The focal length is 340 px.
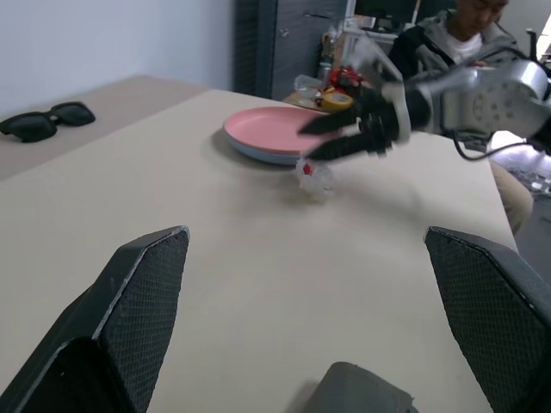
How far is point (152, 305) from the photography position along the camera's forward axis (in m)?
0.075

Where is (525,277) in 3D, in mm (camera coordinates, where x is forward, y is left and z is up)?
(66, -49, -14)

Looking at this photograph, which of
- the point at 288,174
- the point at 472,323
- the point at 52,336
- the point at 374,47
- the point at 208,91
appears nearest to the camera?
the point at 52,336

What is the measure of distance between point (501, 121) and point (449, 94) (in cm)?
5.8

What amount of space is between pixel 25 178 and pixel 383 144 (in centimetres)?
42.4

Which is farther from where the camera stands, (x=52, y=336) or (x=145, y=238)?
(x=145, y=238)

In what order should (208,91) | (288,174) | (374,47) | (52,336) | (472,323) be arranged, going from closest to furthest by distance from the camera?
1. (52,336)
2. (472,323)
3. (374,47)
4. (288,174)
5. (208,91)

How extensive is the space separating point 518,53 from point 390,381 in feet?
1.289

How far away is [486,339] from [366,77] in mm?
362

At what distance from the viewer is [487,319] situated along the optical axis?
0.236ft

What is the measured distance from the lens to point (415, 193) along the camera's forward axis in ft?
1.521

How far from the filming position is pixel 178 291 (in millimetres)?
93

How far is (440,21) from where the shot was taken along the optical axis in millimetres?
1103

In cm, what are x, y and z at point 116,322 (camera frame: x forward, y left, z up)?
(6.1, 2.9, -2.1)

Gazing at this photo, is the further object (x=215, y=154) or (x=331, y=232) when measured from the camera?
(x=215, y=154)

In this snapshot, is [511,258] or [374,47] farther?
[374,47]

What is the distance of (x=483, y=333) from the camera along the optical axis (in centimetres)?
7.4

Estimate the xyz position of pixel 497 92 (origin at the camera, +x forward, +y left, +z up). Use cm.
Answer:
(33.1, -21.7, 11.5)

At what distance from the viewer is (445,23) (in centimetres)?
109.3

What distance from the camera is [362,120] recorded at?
1.223ft

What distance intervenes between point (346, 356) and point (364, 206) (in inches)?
8.44

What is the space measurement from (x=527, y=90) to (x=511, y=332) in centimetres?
34.7

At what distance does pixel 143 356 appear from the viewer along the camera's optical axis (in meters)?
0.069
